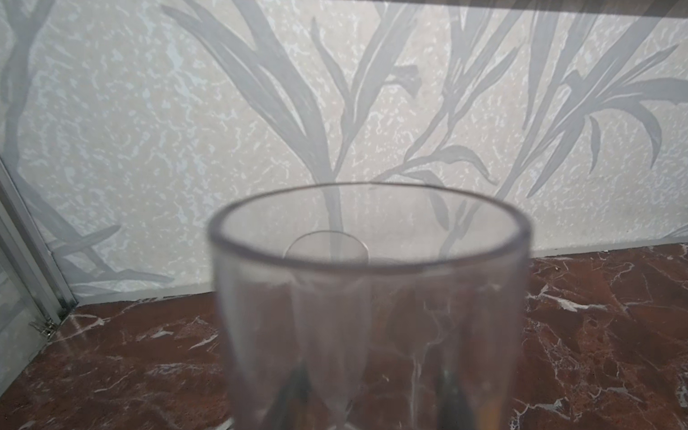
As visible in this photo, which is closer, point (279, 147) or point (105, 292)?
point (279, 147)

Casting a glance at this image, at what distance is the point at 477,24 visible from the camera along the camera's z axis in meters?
0.369

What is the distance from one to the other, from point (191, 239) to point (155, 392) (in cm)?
19.1

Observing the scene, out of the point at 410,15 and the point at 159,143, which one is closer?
the point at 410,15

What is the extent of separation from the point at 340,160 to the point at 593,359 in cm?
39.1

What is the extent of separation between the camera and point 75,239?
0.447 m

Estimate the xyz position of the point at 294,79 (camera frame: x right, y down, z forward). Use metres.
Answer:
(-0.060, -0.159, 0.381)

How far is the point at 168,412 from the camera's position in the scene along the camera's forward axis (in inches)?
12.61

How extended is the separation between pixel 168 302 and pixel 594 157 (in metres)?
0.694

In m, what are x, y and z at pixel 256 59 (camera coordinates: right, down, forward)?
(-0.102, -0.173, 0.368)

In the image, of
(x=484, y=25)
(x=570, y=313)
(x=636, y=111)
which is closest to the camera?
(x=484, y=25)

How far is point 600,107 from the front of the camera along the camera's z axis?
43.5 centimetres

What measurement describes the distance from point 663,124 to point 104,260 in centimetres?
89.7

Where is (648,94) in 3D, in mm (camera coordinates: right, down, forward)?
(482, -178, 433)

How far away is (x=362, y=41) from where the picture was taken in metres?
0.367

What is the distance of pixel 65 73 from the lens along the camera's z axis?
35.7cm

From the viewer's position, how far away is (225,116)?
39.4 cm

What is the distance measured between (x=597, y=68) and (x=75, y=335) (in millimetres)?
776

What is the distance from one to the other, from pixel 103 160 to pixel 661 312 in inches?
30.15

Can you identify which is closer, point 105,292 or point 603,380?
point 603,380

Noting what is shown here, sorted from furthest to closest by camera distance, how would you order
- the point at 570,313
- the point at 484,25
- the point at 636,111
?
the point at 636,111 > the point at 570,313 > the point at 484,25

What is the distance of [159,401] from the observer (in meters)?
0.330

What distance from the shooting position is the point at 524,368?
1.095ft
